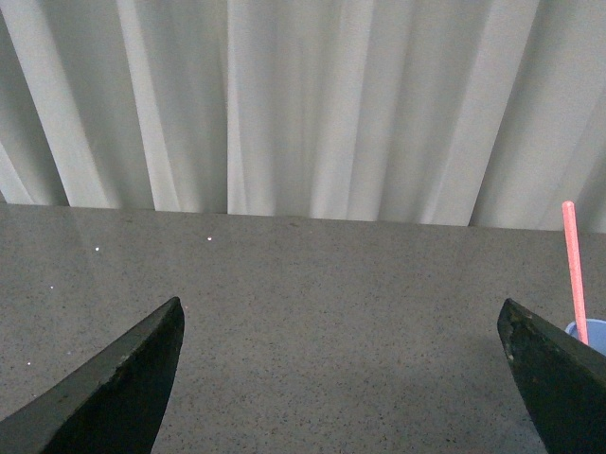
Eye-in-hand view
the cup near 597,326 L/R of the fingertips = Right.
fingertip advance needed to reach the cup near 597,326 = 17.3 cm.
